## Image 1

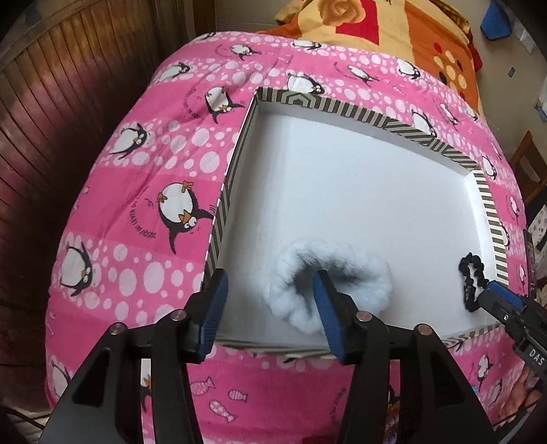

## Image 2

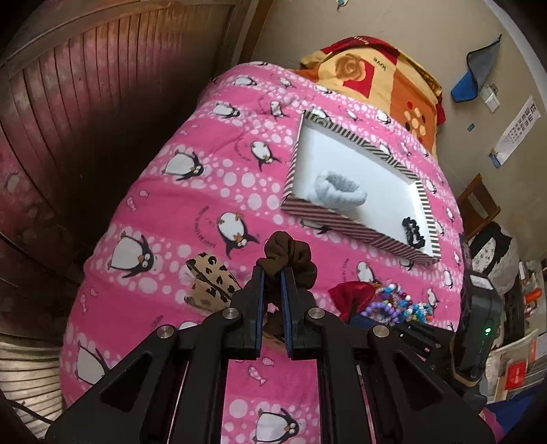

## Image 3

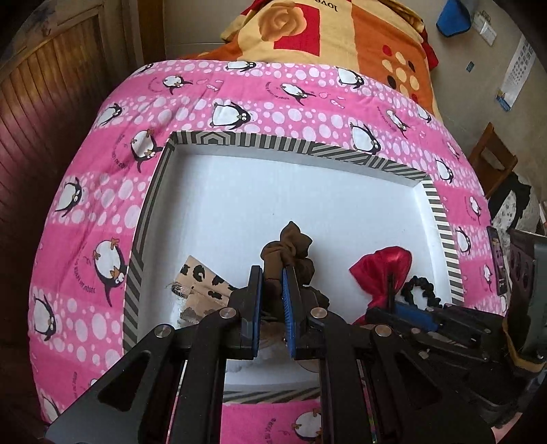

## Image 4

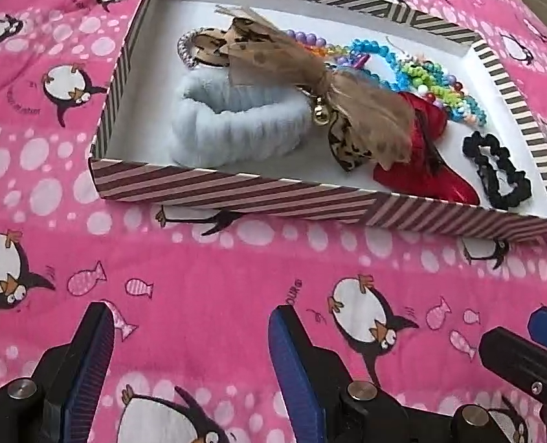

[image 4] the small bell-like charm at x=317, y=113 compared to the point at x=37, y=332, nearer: The point at x=37, y=332
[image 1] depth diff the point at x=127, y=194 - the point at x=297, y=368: 3.2 cm
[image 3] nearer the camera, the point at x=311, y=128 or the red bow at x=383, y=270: The red bow at x=383, y=270
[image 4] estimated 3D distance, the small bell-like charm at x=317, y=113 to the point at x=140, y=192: 10.4 cm
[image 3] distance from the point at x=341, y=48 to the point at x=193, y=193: 39.9 cm
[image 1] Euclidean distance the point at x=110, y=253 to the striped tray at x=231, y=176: 12.3 cm
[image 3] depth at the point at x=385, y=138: 28.0 cm
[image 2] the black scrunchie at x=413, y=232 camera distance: 35.7 cm
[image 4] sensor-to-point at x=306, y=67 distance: 19.9 cm
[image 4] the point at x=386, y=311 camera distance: 21.2 cm
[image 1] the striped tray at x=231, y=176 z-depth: 15.1 cm
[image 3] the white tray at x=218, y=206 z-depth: 19.5 cm
